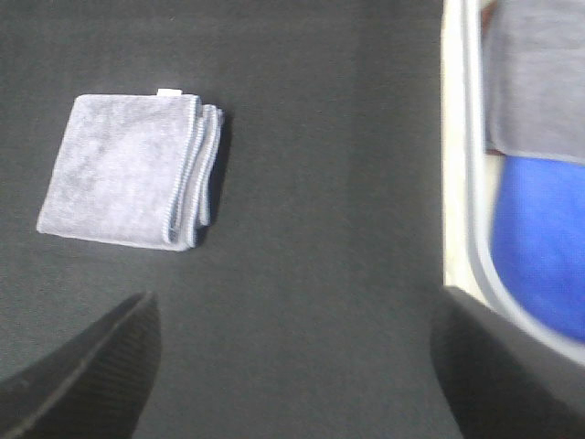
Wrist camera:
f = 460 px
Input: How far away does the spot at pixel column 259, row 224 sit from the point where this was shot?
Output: About 437 mm.
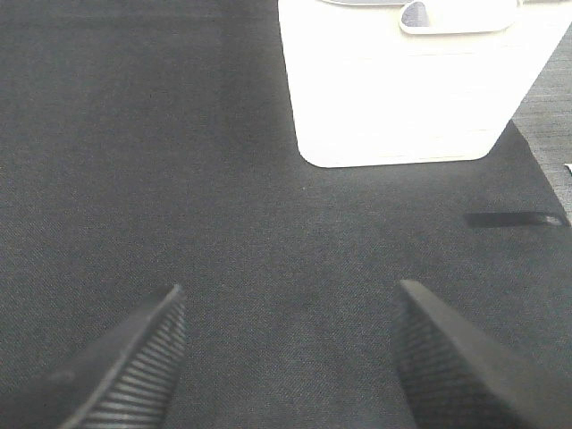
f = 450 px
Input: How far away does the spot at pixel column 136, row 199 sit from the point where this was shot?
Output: About 450 mm.
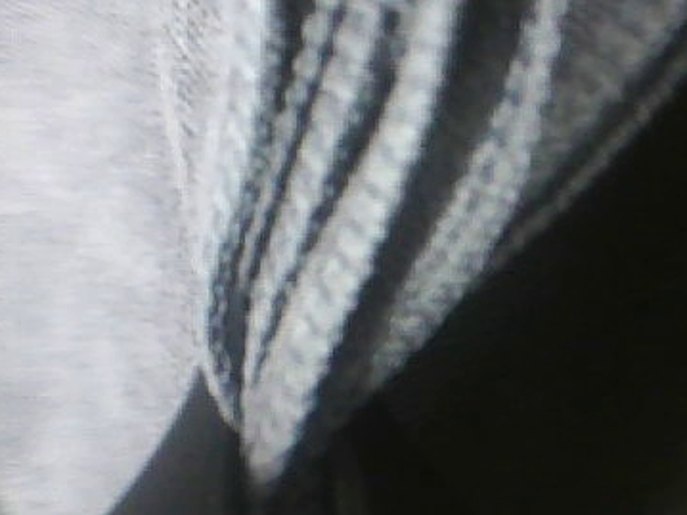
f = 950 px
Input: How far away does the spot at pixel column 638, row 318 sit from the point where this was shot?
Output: About 135 mm.
